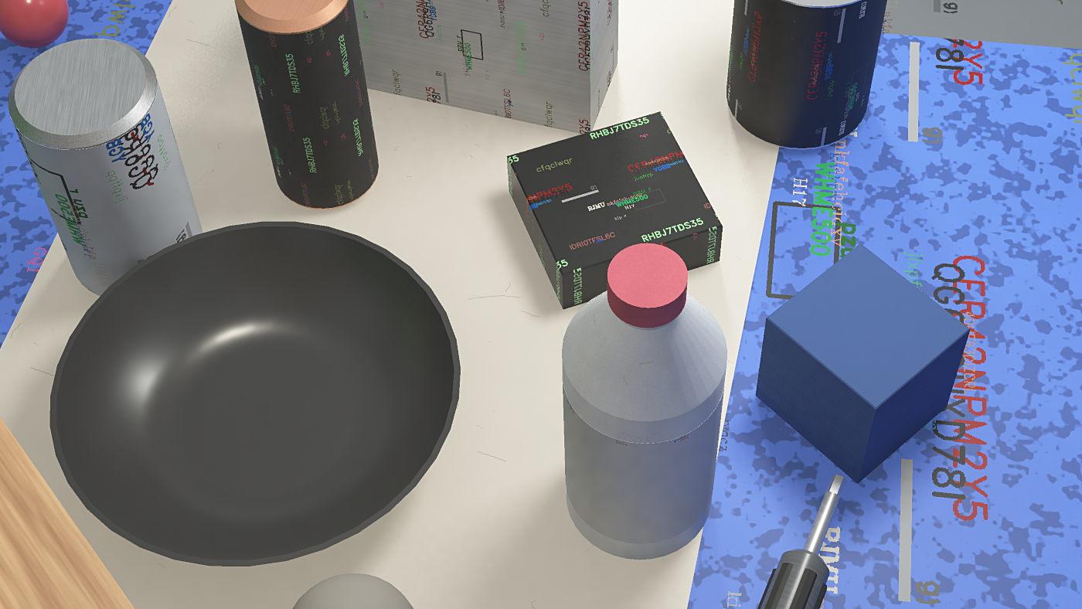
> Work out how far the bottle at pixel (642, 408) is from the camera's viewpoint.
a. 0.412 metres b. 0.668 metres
b
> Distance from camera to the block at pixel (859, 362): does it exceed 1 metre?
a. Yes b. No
b
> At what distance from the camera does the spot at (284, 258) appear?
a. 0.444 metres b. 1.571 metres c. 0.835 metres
c
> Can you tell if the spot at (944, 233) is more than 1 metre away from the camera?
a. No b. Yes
a
